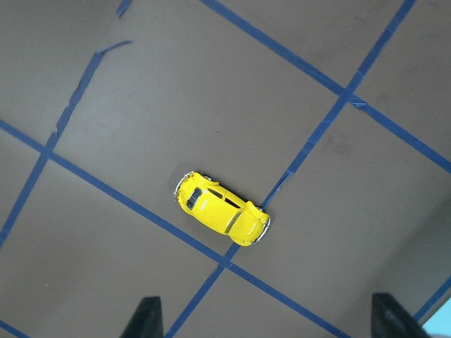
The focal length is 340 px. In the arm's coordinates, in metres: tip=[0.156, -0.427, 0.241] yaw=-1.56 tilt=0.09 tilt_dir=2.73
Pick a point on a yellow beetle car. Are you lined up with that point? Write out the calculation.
Yellow beetle car: at (234, 218)
Spot straight below the gripper: (257, 190)
Offset right in the picture ≈ -0.025 m
Offset up in the picture ≈ -0.023 m
Picture right, in the arm's axes = (cos(yaw), sin(yaw)) = (cos(-1.56), sin(-1.56)) = (0.011, -1.000)
Picture up, in the arm's axes = (-sin(yaw), cos(yaw)) = (1.000, 0.011)
Move = offset right × picture right + offset up × picture up = -0.025 × (0.011, -1.000) + (-0.023) × (1.000, 0.011) = (-0.023, 0.025) m
Target = tip + move = (0.156, -0.427) + (-0.023, 0.025) = (0.133, -0.402) m
Distance to move = √((-0.023)² + 0.025²) = 0.034 m
Lined up (within 0.02 m)? 0.034 ≥ 0.02, so no
